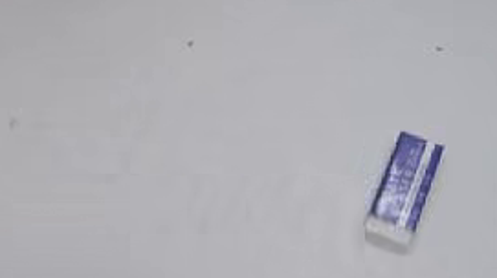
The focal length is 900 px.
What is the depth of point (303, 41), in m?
0.40
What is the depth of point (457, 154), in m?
0.39
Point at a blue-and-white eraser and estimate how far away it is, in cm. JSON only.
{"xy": [404, 189], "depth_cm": 36.7}
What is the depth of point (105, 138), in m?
0.38
